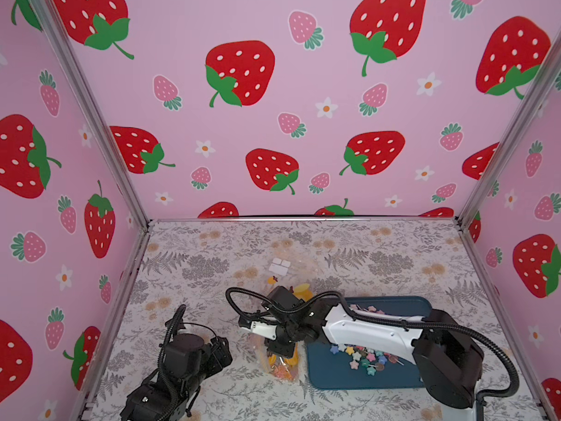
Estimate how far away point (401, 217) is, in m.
1.281
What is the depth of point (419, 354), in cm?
48.3
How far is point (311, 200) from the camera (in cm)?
123.2
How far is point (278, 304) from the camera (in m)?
0.684
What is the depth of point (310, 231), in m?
1.217
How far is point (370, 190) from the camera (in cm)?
119.5
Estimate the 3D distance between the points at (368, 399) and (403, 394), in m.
0.091
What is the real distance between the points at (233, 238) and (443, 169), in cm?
74.5
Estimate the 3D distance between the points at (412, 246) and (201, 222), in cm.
76.5
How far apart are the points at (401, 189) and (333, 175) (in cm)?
26.1
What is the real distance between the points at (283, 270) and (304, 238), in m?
0.192
